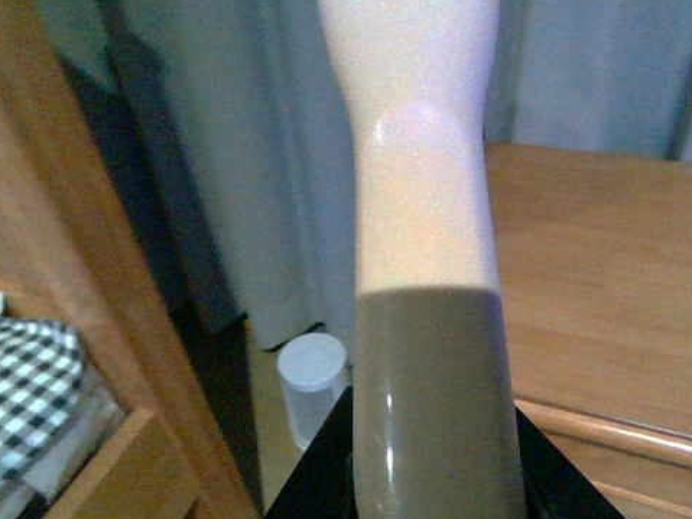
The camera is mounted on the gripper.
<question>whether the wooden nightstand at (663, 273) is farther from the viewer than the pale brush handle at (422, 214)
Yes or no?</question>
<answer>yes</answer>
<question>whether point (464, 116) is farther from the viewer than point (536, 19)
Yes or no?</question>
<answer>no</answer>
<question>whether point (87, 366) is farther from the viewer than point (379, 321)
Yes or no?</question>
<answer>yes</answer>
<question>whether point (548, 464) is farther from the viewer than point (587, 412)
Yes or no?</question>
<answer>no</answer>
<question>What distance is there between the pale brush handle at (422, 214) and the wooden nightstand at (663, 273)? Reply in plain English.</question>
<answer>The pale brush handle at (422, 214) and the wooden nightstand at (663, 273) are 48.0 cm apart.</answer>
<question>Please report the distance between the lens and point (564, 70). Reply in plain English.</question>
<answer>In this image, the depth of point (564, 70) is roughly 64.9 cm.</answer>
